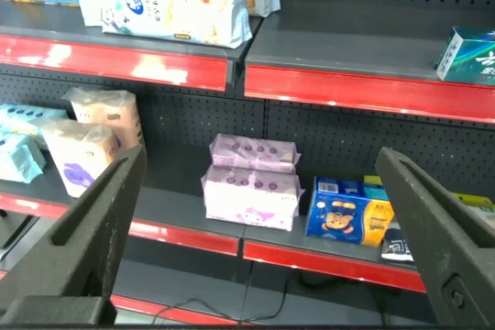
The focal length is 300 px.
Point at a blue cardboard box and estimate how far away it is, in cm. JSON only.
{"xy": [346, 211], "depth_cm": 60.4}
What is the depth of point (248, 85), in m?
0.40
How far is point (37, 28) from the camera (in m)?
0.43
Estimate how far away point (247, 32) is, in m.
0.43
